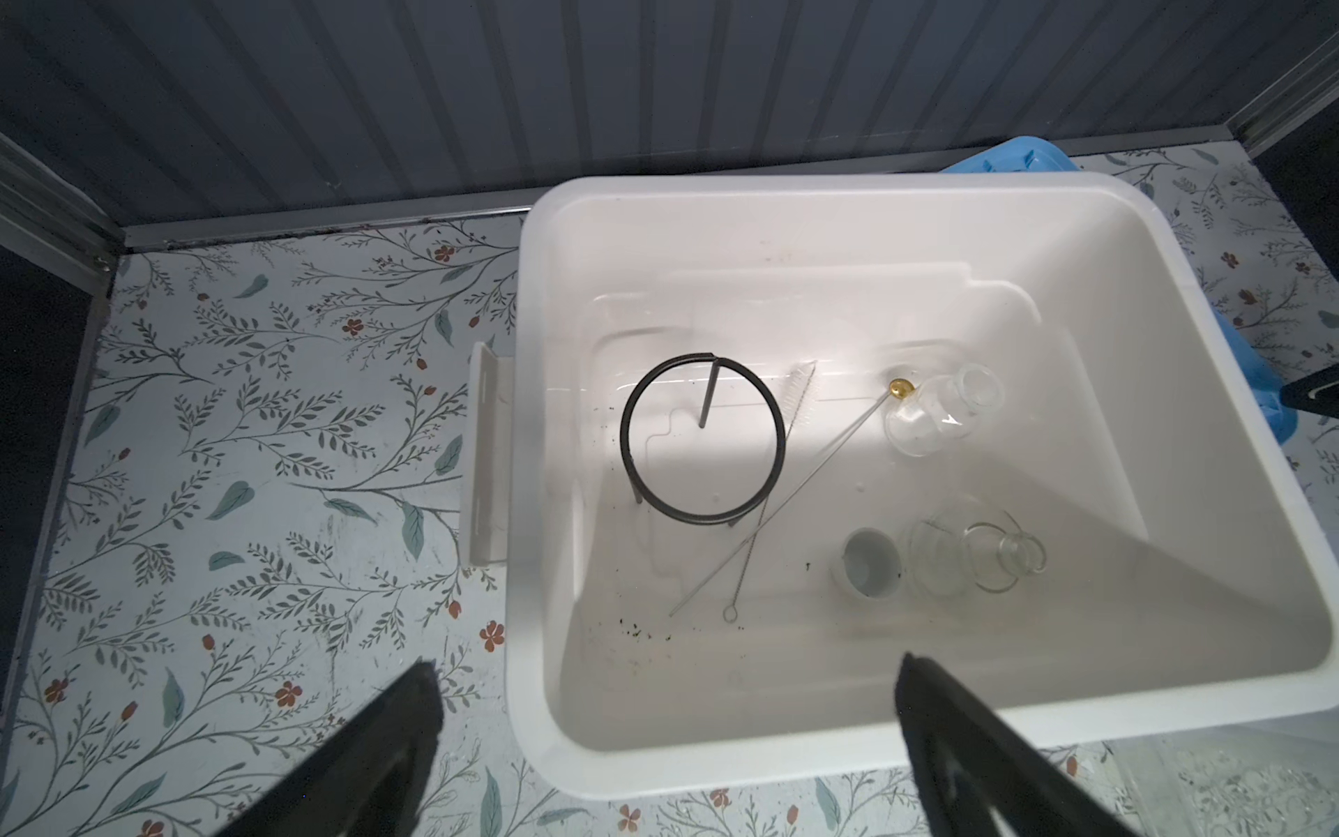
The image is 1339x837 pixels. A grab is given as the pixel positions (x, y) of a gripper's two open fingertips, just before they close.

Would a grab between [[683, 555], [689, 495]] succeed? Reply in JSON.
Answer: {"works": true}

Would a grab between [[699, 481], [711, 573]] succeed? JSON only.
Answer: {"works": true}

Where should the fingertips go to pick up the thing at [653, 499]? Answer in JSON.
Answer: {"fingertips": [[687, 553], [689, 497]]}

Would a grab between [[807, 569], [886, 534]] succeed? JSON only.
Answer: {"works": true}

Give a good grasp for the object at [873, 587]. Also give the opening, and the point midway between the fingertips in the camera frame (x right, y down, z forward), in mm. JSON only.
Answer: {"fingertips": [[796, 564], [898, 536]], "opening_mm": 79, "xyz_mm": [128, 88, 339]}

